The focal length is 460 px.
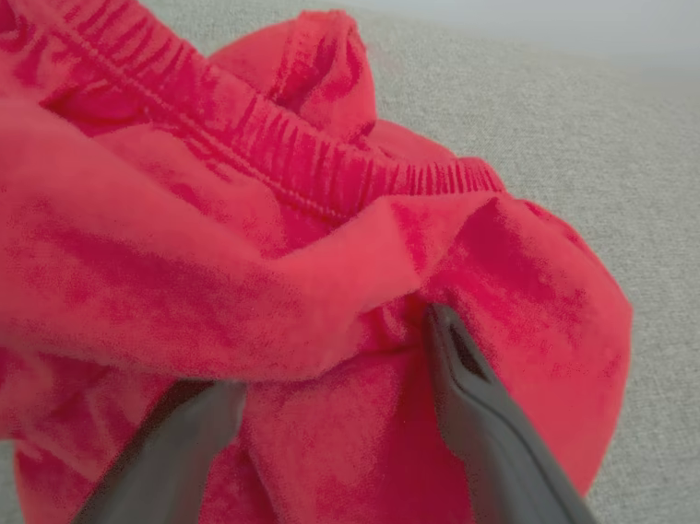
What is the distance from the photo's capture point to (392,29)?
8.52 inches

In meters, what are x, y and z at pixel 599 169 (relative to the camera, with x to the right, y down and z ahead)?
(0.098, -0.036, 0.180)

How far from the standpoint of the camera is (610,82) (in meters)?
0.22

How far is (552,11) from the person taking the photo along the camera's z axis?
469mm

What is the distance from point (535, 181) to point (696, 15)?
0.48 m

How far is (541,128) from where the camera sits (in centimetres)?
18.8

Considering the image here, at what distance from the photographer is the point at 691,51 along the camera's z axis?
515mm

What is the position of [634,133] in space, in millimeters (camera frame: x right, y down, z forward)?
(124, -56, 199)

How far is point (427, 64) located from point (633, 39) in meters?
0.43

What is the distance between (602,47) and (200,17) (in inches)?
18.62

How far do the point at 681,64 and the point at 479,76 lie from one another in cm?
48.4

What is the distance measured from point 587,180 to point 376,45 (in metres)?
0.11

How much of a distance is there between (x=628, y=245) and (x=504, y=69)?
100mm

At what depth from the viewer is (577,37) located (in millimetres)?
493

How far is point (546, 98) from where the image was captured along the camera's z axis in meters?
0.20

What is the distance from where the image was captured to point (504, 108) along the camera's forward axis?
192 mm

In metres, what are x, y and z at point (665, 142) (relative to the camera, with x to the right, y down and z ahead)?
(0.139, -0.053, 0.201)

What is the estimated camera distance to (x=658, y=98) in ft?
0.74
